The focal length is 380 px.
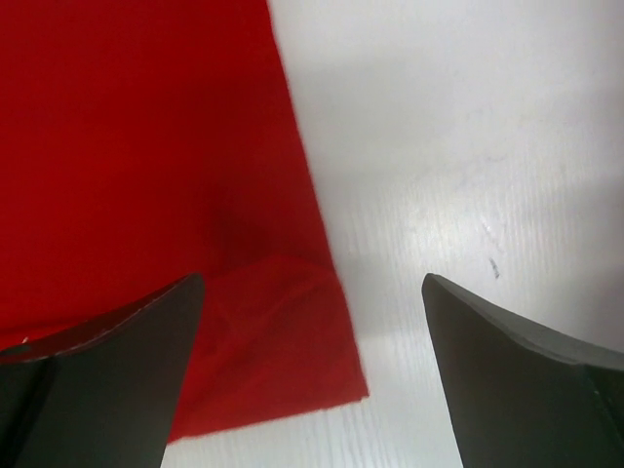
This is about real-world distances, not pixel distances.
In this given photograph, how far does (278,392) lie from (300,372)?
1.8cm

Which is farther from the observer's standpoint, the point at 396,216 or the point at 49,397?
the point at 396,216

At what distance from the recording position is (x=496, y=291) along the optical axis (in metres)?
0.221

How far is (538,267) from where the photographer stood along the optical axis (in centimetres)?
21.9

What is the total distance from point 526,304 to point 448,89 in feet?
0.433

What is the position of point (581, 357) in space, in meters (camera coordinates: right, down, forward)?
(0.051, 0.022, 0.071)

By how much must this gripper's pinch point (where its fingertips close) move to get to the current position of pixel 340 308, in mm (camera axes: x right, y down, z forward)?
(17, 23, 72)

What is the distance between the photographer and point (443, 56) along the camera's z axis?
207mm

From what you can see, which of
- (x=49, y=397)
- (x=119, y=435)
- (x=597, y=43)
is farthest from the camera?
(x=597, y=43)

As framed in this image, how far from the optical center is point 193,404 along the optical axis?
0.744 ft

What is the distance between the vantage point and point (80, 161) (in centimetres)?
21.3

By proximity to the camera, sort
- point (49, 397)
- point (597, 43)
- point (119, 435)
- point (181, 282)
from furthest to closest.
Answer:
point (597, 43), point (181, 282), point (119, 435), point (49, 397)

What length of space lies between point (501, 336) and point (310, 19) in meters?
0.191

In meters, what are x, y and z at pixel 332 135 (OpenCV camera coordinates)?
(0.011, -0.058, 0.213)

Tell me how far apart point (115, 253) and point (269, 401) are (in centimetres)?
12.6

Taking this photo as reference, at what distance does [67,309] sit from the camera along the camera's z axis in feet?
0.727

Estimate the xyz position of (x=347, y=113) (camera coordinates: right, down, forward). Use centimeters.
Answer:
(1.9, -7.0, 21.1)

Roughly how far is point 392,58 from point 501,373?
17.7 cm

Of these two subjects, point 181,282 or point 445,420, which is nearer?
point 181,282

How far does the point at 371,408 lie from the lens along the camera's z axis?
0.230 meters

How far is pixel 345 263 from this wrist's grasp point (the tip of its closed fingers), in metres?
0.074

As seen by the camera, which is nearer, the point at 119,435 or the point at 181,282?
the point at 119,435

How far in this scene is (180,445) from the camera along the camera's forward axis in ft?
0.766

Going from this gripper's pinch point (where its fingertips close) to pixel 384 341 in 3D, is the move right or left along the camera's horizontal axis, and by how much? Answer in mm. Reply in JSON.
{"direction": "right", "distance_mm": 44}

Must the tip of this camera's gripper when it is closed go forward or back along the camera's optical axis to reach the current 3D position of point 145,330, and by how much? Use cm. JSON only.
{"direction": "back", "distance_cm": 4.8}

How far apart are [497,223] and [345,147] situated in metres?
0.097

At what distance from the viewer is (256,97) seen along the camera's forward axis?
20.9 centimetres
